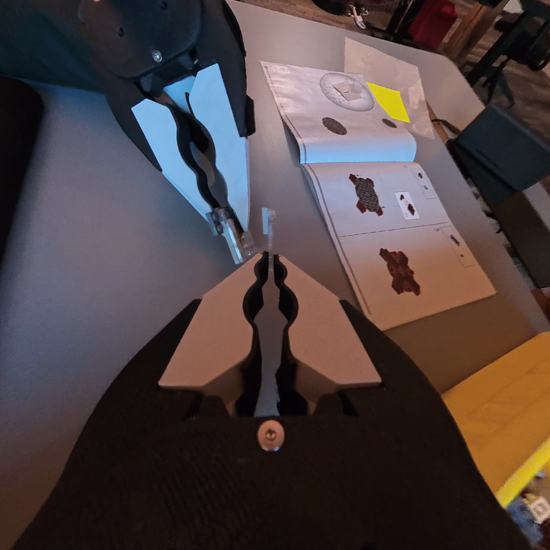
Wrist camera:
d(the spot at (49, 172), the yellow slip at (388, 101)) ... 45.0 cm
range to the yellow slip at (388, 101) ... 36.8 cm
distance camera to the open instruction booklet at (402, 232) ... 25.9 cm
